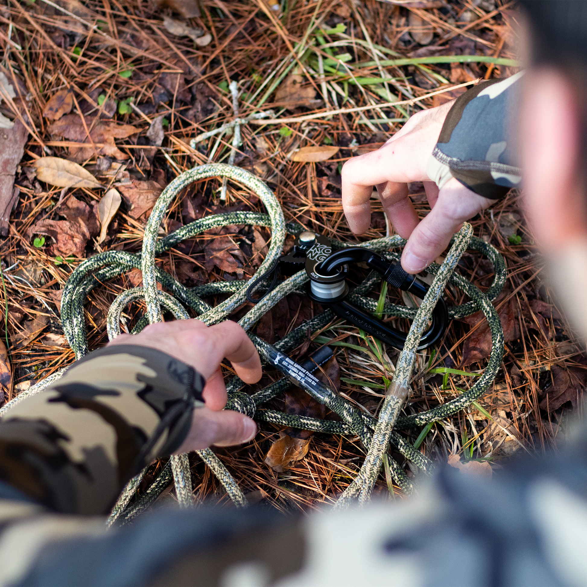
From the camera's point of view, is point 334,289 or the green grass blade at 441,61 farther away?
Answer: the green grass blade at 441,61
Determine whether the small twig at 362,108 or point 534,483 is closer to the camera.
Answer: point 534,483
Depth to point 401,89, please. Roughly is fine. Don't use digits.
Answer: fifty-four centimetres
